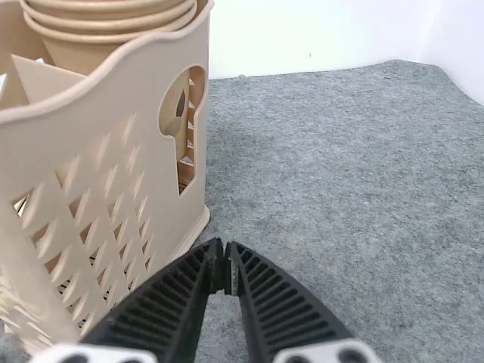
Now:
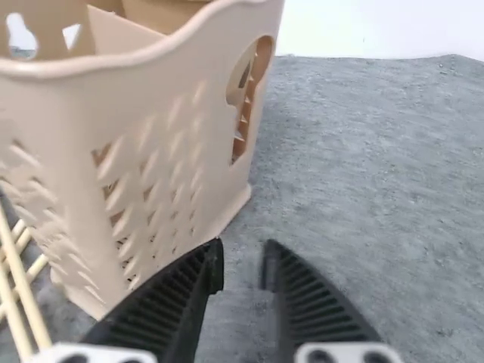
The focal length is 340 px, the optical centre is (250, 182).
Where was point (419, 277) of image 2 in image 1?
[378, 275]
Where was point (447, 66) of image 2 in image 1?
[390, 71]
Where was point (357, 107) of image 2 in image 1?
[309, 119]
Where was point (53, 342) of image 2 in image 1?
out of view
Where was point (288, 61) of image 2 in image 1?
[240, 82]
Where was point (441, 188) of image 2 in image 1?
[393, 186]
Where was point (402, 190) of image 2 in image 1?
[357, 193]
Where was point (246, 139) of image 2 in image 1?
[194, 164]
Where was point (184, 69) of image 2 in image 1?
[105, 108]
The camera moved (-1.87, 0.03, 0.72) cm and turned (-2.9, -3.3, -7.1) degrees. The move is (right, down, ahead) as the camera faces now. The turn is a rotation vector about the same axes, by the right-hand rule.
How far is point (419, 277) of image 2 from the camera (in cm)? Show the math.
In image 1: (378, 275)
Lens distortion: small
Without the rotation = (378, 275) rotated by (2.9, 3.3, 7.1) degrees = (387, 275)
Shift in x = 387 − 419 = -32 px
Pixels from centre = 387 − 250 = 137 px
Depth = (focal length × move right − pixels from centre × move ahead) ÷ shift = (340 × (-1.87) − 137 × 0.72) ÷ (-32) = (-635.8 − 98.64) ÷ (-32) = -734.44 ÷ (-32) = 23.0 cm
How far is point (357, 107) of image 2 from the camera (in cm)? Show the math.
In image 1: (309, 119)
Lens distortion: small
Without the rotation = (309, 119) rotated by (2.9, 3.3, 7.1) degrees = (339, 109)
Shift in x = 339 − 357 = -18 px
Pixels from centre = 339 − 250 = 89 px
Depth = (focal length × move right − pixels from centre × move ahead) ÷ shift = (340 × (-1.87) − 89 × 0.72) ÷ (-18) = (-635.8 − 64.08) ÷ (-18) = -699.88 ÷ (-18) = 38.9 cm
